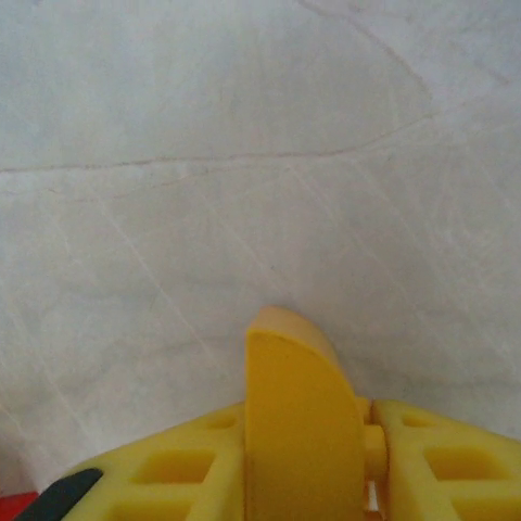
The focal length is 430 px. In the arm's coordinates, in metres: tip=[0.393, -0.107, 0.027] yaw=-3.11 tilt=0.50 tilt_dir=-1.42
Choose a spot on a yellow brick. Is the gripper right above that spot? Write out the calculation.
Yellow brick: pixel (293, 403)
Going straight down, the gripper lands at: (317, 423)
Error right in the picture ≈ -0.003 m
Error up in the picture ≈ 0.010 m
Picture right, in the arm's axes = (cos(yaw), sin(yaw)) = (cos(-3.11), sin(-3.11)) = (-1.000, -0.032)
Picture up, in the arm's axes = (-sin(yaw), cos(yaw)) = (0.032, -1.000)
Move = error right × picture right + error up × picture up = -0.003 × (-1.000, -0.032) + 0.010 × (0.032, -1.000) = (0.003, -0.010) m
Goal = tip + move = (0.393, -0.107) + (0.003, -0.010) = (0.396, -0.117) m
Length of the move = √(0.003² + (-0.010)²) = 0.010 m
Lined up (within 0.02 m)? 0.010 < 0.02, so yes
